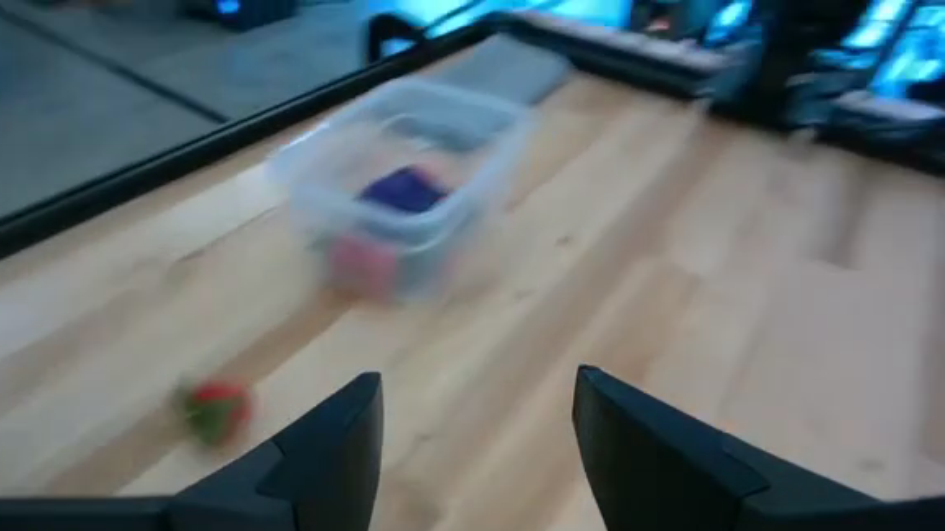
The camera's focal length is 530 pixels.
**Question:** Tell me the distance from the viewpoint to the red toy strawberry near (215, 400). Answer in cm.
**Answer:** The camera is 27.2 cm from the red toy strawberry near (215, 400).

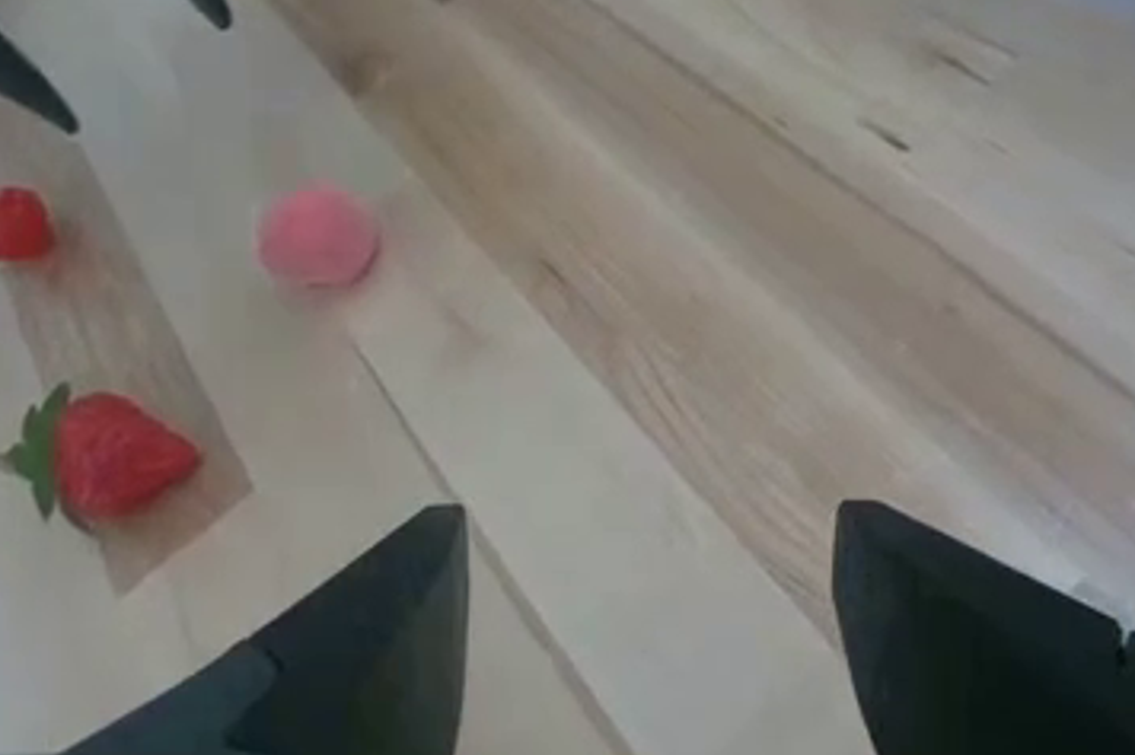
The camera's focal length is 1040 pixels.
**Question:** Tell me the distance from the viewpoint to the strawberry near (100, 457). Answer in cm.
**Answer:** The camera is 26.8 cm from the strawberry near (100, 457).

